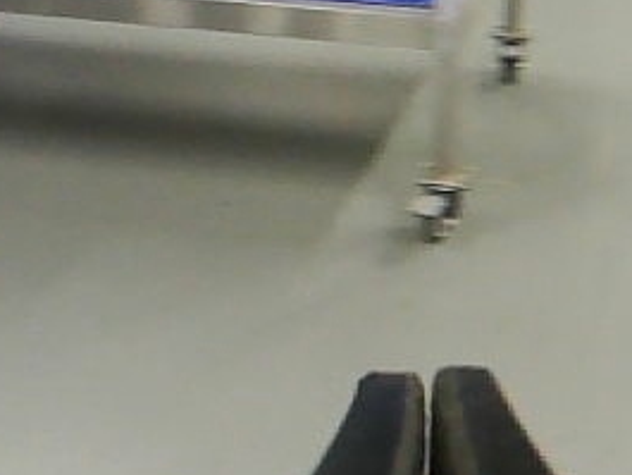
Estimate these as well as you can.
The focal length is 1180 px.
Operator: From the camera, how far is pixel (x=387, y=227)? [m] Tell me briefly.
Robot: That's 2.09 m.
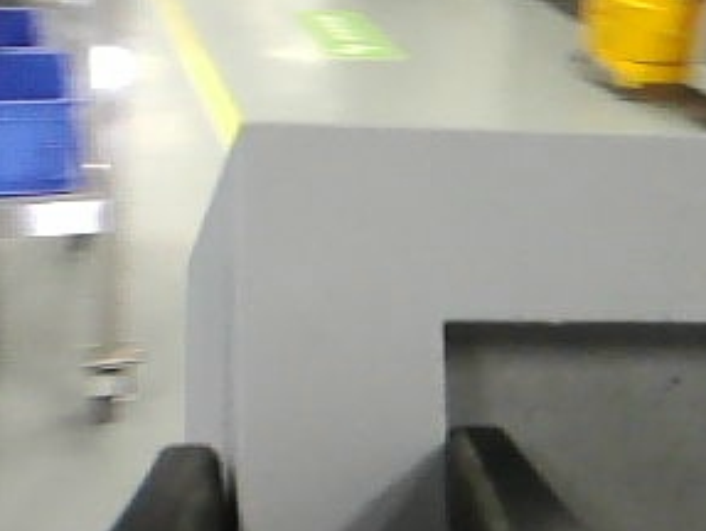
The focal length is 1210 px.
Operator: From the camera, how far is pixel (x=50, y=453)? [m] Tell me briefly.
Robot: That's 1.79 m.
